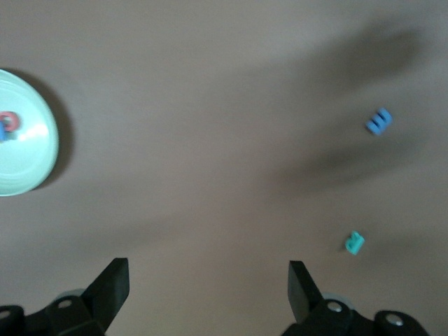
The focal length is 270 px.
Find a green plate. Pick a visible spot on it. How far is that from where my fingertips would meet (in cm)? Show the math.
Where the fingertips would meet: pixel (209, 273), depth ≈ 16.4 cm
Green plate: pixel (29, 154), depth ≈ 43.7 cm
Forward = object depth - fingertip depth = 43.7 - 16.4 = 27.3 cm
Right of the fingertips ≈ -31.0 cm
Down from the fingertips ≈ -8.9 cm
Total distance = √(forward² + right² + down²) = √(27.3² + (-31.0)² + (-8.9)²) = 42.3 cm
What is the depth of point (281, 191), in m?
0.471
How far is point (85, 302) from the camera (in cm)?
11.7
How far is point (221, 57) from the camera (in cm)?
42.2
